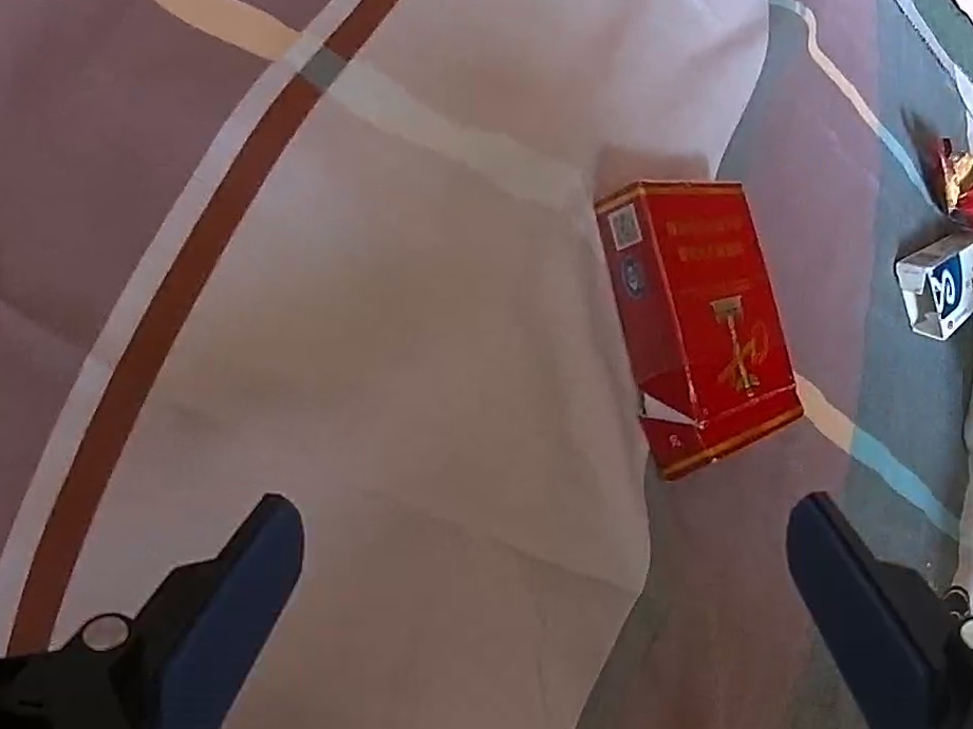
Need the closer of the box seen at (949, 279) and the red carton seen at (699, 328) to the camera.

red carton

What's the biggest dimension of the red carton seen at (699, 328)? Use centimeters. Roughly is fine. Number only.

9

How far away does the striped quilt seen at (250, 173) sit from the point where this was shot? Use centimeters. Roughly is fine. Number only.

15

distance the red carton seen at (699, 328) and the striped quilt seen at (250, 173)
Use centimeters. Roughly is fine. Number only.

14

